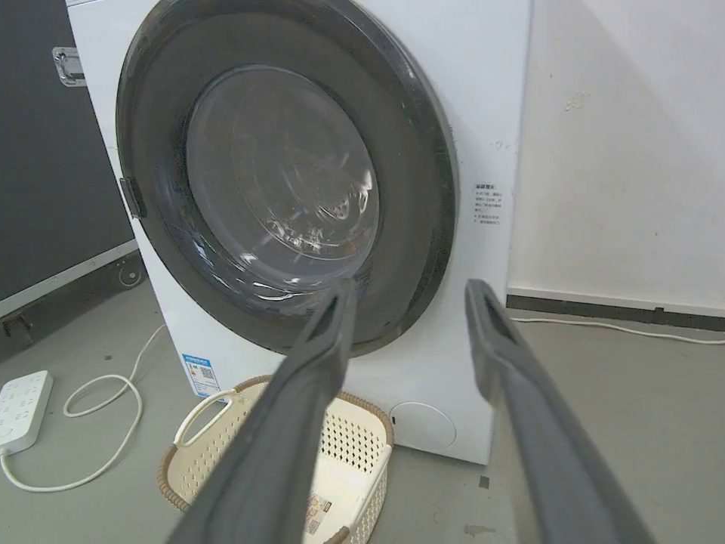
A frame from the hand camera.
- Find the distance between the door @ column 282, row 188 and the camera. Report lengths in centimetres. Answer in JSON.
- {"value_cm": 55.3}
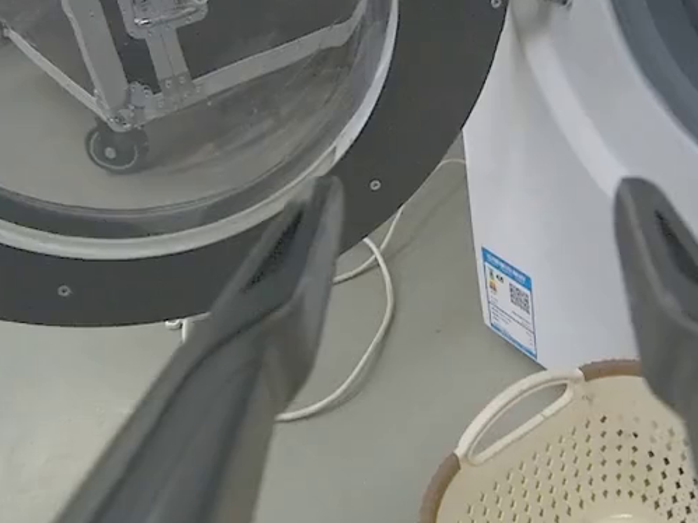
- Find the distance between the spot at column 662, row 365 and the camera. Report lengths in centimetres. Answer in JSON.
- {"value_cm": 8.4}
